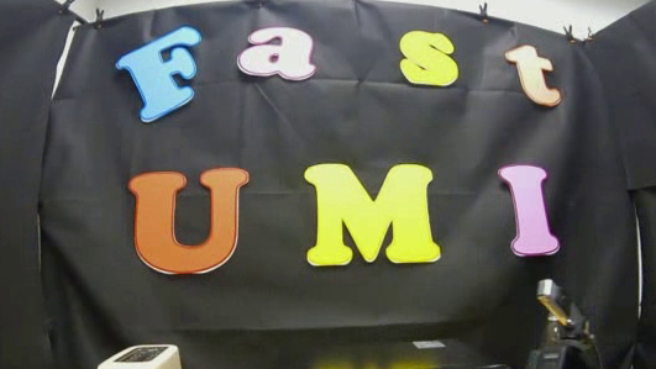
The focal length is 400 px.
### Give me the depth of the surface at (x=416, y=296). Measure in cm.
88.9 centimeters.

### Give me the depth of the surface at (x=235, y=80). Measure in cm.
105.0 centimeters.

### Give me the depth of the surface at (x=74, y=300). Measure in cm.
80.4 centimeters.

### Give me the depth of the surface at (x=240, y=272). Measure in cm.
87.4 centimeters.

